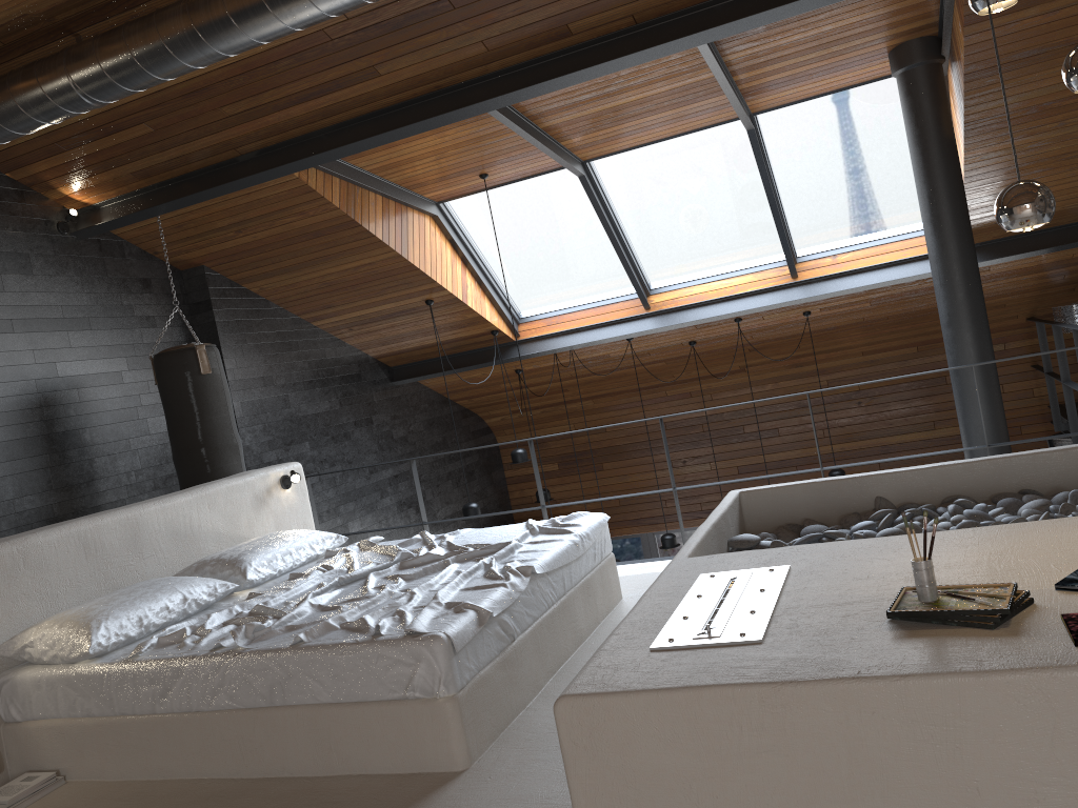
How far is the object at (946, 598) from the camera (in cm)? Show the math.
Endpoints: (893, 601), (1014, 597)
Actual size ≈ 30.0 cm
Size in the image = √((1014 - 893)² + (601 - 597)²) = 121 px
Focal length ≈ 930 px
Distance from the camera = focal length · actual size / size in the image = 930 · 30.0 / 121 = 230.6 cm
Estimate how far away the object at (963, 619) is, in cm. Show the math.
Endpoints: (901, 620), (1032, 597)
Actual size ≈ 33.0 cm
Size in the image = √((1032 - 901)² + (620 - 597)²) = 133 px
Distance from the camera = focal length · actual size / size in the image = 930 · 33.0 / 133 = 230.8 cm
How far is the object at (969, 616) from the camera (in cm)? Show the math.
Endpoints: (890, 611), (1025, 609)
Actual size ≈ 33.7 cm
Size in the image = √((1025 - 890)² + (611 - 609)²) = 135 px
Distance from the camera = focal length · actual size / size in the image = 930 · 33.7 / 135 = 232.2 cm
